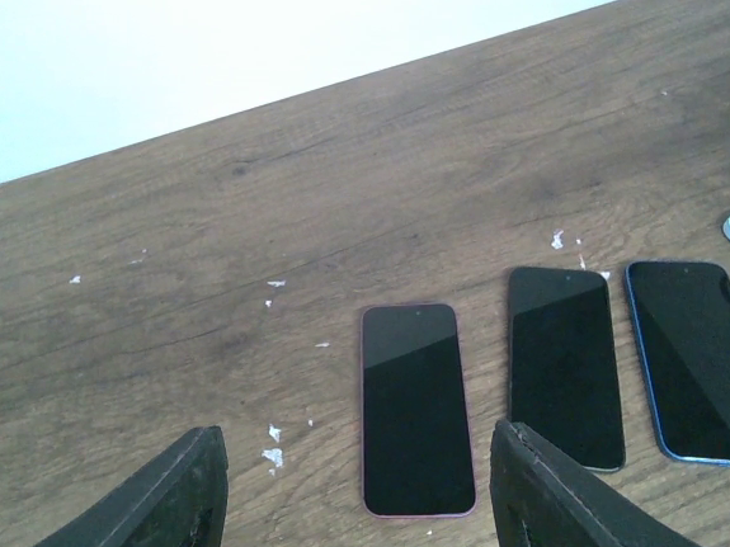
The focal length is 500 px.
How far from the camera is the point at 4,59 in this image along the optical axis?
1.406 ft

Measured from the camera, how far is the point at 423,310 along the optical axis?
1.234 ft

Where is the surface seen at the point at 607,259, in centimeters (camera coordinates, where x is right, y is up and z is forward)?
(19.3, 1.1, 39.8)

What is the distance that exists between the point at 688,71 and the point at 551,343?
363 mm

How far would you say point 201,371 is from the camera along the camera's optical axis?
375 millimetres

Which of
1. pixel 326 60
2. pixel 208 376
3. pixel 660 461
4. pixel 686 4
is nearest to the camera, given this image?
pixel 660 461

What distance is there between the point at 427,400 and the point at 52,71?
44.4 centimetres

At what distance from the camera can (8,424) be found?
1.193 feet

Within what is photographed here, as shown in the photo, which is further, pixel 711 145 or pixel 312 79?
pixel 312 79

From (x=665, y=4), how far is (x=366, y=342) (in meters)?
0.551

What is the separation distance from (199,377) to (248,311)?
2.49 inches

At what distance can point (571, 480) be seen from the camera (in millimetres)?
67

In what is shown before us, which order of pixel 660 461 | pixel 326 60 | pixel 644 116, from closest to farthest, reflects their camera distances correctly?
pixel 660 461 < pixel 644 116 < pixel 326 60

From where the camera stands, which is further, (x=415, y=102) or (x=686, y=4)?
(x=686, y=4)

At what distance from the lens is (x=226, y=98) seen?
0.530 meters

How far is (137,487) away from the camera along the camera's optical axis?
0.218 feet

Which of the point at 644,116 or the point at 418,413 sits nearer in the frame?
the point at 418,413

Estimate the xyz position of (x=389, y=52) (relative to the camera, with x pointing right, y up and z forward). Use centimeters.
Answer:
(2.7, 24.6, 55.3)

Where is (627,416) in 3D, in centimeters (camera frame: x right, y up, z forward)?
(17.4, -9.5, 32.9)

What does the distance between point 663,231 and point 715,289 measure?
6.4cm

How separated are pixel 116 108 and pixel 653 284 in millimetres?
517

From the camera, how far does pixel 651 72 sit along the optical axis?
0.518 meters

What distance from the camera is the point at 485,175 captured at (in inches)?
18.07
